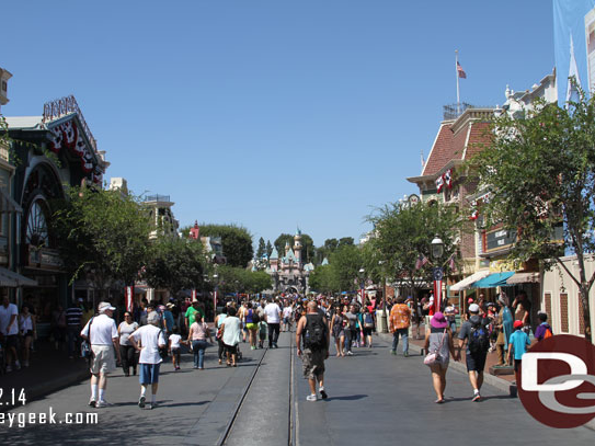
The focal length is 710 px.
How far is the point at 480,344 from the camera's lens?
12.5 meters

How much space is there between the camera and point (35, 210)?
97.3 feet

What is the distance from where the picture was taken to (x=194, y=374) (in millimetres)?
17749

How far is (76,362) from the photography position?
20246 millimetres

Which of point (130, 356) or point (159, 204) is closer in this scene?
point (130, 356)

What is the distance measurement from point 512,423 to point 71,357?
1514 cm

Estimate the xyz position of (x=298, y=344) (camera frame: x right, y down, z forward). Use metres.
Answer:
(0.02, 2.25, 13.10)

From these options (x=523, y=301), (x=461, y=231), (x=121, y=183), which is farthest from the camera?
(x=121, y=183)

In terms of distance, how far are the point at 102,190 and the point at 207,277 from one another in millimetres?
26136

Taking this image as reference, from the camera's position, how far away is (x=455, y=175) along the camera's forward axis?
15.2 metres

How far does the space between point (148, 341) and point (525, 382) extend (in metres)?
6.62

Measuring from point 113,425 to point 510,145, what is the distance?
854 cm

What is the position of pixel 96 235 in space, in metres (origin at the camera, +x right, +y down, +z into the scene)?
(-8.02, 0.48, 28.18)

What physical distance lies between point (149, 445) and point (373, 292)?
61.4 metres

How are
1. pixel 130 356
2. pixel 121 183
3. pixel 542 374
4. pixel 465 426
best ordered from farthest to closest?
pixel 121 183 → pixel 130 356 → pixel 542 374 → pixel 465 426

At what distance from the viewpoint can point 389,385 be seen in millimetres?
14957

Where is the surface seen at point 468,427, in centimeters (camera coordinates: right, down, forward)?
(237, 285, 985)

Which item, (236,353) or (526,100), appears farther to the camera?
(526,100)

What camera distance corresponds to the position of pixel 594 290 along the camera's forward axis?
1656 centimetres

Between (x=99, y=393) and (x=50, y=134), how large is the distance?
65.2 feet

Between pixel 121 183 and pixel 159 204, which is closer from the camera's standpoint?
pixel 121 183

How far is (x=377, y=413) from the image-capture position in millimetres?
11119

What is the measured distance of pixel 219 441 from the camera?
898 centimetres
